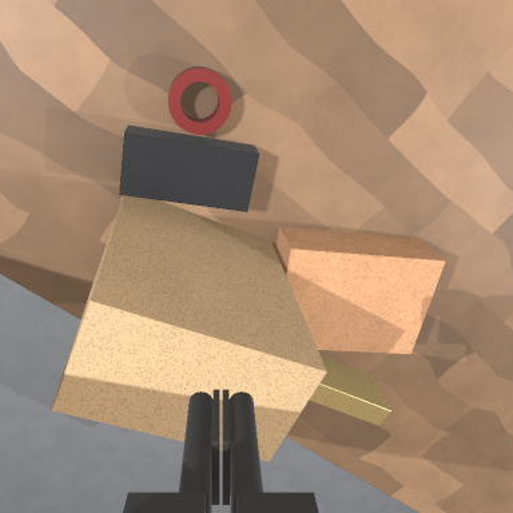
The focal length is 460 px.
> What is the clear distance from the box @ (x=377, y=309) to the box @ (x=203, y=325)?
5 mm
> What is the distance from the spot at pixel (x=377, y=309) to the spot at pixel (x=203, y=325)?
232 mm
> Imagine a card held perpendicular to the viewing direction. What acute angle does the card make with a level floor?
28 deg
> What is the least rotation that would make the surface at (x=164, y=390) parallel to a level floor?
0 deg
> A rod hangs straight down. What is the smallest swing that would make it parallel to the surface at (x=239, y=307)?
0 deg
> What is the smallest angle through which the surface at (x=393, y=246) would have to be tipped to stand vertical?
0 deg
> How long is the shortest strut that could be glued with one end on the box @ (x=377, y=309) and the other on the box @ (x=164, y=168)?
46 mm
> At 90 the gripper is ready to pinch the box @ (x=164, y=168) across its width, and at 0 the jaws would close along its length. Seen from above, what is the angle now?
10 deg
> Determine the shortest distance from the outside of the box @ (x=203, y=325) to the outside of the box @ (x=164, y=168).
4 mm
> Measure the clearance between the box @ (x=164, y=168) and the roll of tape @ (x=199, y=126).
5 mm
